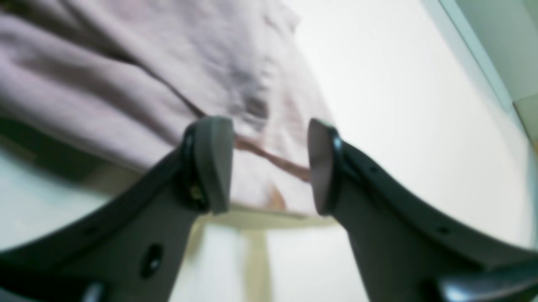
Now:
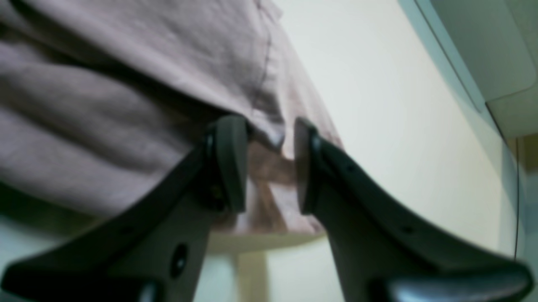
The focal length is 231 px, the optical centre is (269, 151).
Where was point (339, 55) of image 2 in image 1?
[354, 54]
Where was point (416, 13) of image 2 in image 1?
[438, 11]
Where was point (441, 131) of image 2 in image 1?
[458, 130]
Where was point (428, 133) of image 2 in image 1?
[445, 132]
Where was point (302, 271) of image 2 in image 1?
[309, 250]
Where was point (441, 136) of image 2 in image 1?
[458, 135]
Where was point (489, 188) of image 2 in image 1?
[510, 191]
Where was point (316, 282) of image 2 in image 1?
[322, 262]
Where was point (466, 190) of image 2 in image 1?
[483, 191]
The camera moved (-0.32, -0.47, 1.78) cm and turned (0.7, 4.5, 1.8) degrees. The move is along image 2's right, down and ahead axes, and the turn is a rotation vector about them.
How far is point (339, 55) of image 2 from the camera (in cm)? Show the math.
Match in image 1: (354, 54)
Lens distortion: small
With the camera's turn undone = (354, 54) rotated by (-0.7, -4.5, -1.8) degrees = (331, 57)
Parallax in x = 331 - 339 = -8 px, too small to triangulate
Depth ≈ 22.1 cm
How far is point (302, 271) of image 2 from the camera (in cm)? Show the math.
Match in image 1: (309, 250)
Lens distortion: small
With the camera's turn undone = (309, 250) rotated by (-0.7, -4.5, -1.8) degrees = (294, 251)
Parallax in y = 251 - 271 = -20 px
Pixels from centre = 251 - 151 = 100 px
Depth = (focal length * move down - pixels from centre * move ahead) / parallax = (231 * (-0.47) - 100 * 1.78) / (-20) = (-108.57 - 178) / (-20) = -286.57 / (-20) = 14.3 cm
